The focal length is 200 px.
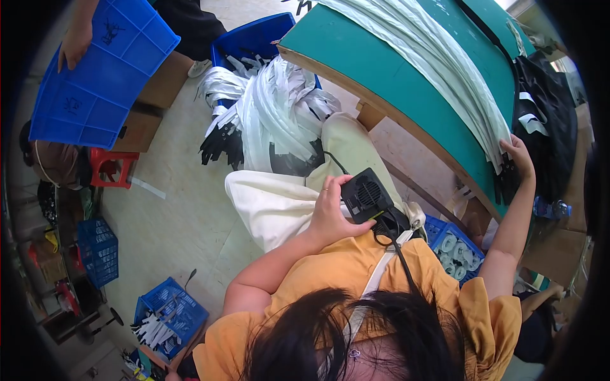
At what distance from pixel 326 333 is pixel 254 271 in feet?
0.67

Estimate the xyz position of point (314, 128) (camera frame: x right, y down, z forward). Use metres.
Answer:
(0.033, -0.211, 0.621)

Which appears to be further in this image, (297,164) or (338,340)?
(297,164)

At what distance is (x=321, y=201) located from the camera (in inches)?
12.92

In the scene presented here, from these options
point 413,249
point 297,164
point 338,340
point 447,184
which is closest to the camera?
point 338,340

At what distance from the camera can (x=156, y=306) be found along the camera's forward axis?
0.89 meters

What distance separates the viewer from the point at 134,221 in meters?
1.29

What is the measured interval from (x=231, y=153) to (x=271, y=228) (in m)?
0.35

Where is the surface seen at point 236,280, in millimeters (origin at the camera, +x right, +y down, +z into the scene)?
(-131, 169, 333)

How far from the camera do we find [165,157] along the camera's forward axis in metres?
1.12

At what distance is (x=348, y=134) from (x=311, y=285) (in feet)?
1.27

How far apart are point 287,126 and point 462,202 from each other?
1198 millimetres

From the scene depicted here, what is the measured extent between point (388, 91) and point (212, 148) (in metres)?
0.62

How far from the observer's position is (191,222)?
3.762ft

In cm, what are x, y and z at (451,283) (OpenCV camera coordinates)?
(19.7, 12.1, 18.3)

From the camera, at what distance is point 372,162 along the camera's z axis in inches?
18.43

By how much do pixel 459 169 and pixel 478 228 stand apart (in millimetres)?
929

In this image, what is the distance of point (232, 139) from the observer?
65.5 centimetres

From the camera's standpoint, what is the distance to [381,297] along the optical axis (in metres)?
0.17

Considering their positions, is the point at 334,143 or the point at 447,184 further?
the point at 447,184

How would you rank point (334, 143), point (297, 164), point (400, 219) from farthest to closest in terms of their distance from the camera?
1. point (297, 164)
2. point (334, 143)
3. point (400, 219)

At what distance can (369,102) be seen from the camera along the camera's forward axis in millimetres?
384
